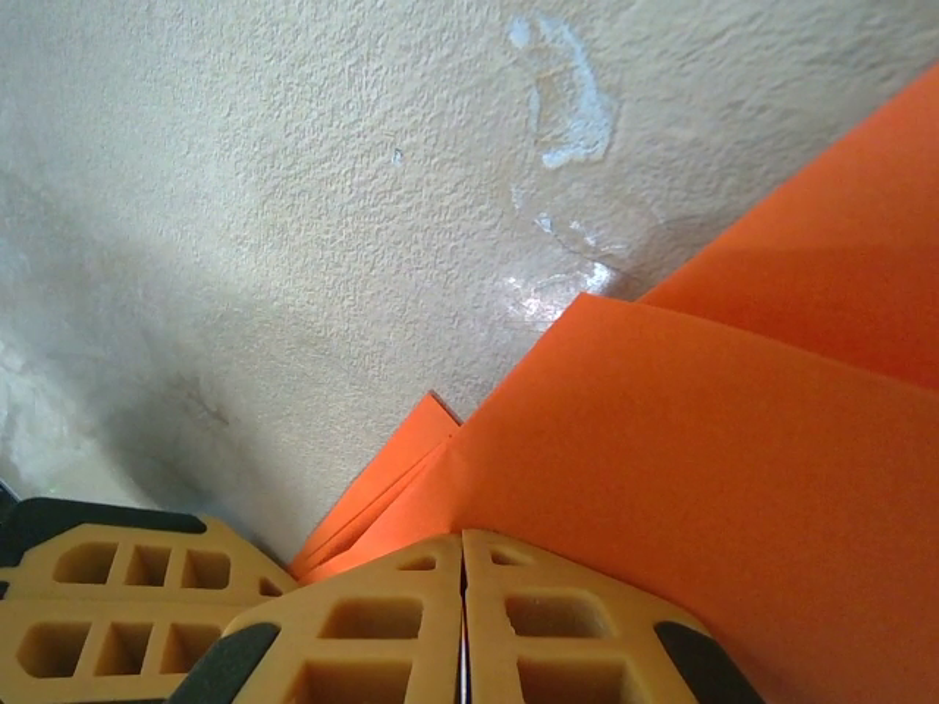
Query: Is the orange sheet at (719, 440) within a radius of 0.1 m around the gripper fingertips?
(a) No (b) Yes
Result: (b)
